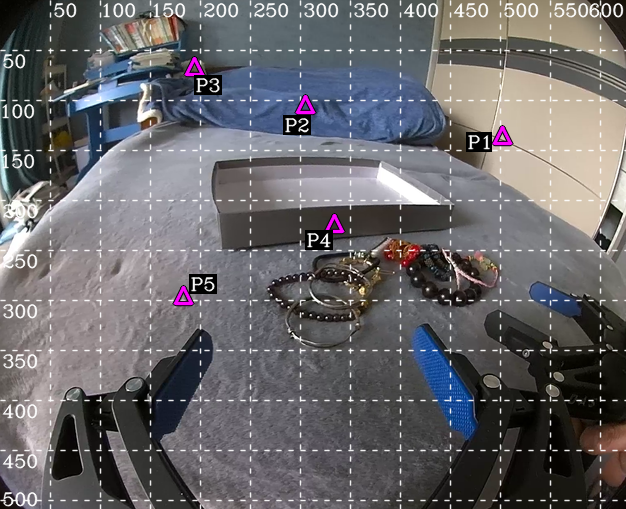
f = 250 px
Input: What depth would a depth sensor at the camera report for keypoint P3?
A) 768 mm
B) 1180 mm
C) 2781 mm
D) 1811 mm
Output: B) 1180 mm
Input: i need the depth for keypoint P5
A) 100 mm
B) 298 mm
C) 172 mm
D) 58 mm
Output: C) 172 mm
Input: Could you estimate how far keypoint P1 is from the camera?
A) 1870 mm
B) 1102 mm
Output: B) 1102 mm
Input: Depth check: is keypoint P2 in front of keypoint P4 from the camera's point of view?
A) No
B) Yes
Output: A) No
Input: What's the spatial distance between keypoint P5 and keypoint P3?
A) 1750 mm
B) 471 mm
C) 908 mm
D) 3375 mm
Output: A) 1750 mm
